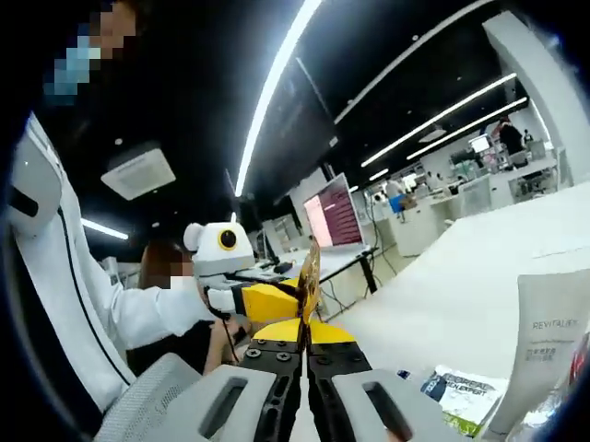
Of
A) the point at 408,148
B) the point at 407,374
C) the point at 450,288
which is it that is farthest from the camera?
the point at 408,148

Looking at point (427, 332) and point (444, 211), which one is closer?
point (427, 332)

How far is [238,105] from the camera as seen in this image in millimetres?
1780

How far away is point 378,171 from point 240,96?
4.346 metres

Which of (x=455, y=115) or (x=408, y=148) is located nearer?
(x=455, y=115)

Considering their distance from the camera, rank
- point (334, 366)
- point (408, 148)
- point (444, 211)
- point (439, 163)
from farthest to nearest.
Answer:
point (408, 148) > point (439, 163) > point (444, 211) > point (334, 366)

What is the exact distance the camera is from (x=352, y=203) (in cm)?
58.3

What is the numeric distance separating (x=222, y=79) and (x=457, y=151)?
5.138m

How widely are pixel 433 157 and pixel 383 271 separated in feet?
12.328

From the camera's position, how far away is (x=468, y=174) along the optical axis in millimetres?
3325

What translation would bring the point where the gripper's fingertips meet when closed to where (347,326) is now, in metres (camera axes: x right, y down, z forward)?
(0.086, 0.180, 0.298)

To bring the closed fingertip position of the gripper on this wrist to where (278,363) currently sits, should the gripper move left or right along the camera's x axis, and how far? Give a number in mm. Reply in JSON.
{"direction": "left", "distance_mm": 22}

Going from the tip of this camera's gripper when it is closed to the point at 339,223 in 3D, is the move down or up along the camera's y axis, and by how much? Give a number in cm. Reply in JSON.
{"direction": "up", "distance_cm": 7.9}

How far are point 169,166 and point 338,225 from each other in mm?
2554

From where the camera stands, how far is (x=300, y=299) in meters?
0.131

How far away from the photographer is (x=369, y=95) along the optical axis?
2.636m

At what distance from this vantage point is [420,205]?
2.302 metres

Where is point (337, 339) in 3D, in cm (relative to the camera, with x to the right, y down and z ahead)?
(1.5, 5.4, 8.4)

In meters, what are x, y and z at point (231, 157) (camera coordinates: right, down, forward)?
(-1.173, -1.142, 2.727)

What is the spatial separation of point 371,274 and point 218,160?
9.170 ft

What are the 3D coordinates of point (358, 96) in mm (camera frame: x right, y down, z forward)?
(803, -2109, 2458)

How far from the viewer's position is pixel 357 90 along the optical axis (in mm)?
2374

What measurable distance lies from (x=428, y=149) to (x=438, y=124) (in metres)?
0.836

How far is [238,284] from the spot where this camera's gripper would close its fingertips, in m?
0.085

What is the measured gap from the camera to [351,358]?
67 mm

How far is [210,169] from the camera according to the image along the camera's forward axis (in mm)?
2777

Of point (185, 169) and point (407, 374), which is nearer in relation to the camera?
point (407, 374)
